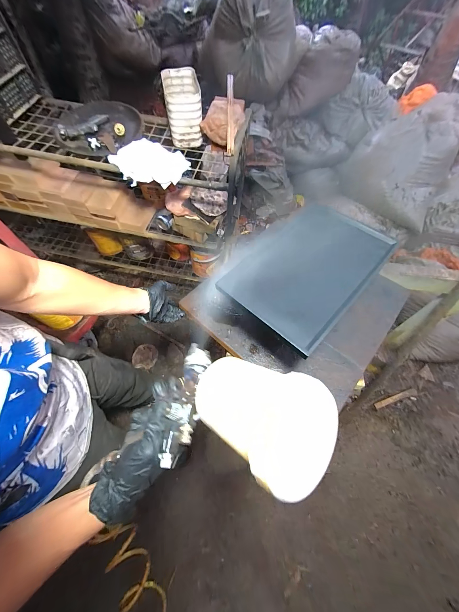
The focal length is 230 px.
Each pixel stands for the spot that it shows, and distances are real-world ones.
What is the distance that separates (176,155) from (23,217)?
116.9 cm

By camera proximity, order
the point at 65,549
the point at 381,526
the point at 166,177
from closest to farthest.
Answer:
1. the point at 65,549
2. the point at 166,177
3. the point at 381,526

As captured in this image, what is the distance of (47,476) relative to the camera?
40.6 centimetres

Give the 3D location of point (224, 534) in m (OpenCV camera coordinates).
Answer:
(-0.023, 0.994, 1.004)

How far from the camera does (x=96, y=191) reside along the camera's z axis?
977mm

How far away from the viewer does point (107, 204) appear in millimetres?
940

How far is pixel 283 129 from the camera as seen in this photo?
89.17 inches

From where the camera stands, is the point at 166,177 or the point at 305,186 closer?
the point at 166,177

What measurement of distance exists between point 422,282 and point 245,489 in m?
1.184

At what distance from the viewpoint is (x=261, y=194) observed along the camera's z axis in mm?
2010

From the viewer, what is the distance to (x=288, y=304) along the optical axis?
49.3 cm

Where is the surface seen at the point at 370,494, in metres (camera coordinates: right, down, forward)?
(0.669, 0.897, 1.098)

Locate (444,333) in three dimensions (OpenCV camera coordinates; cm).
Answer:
(136.1, 17.5, 146.6)

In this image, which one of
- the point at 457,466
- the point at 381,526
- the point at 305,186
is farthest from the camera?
the point at 305,186

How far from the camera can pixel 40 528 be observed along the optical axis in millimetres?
272

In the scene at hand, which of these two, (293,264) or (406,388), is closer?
(293,264)

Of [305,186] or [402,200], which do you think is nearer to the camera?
[402,200]

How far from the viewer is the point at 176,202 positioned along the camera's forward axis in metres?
0.949

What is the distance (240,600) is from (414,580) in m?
0.783

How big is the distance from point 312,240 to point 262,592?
1474 millimetres

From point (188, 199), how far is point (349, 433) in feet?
4.654

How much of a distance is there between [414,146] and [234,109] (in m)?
1.653

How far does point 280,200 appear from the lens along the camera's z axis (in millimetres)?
2148
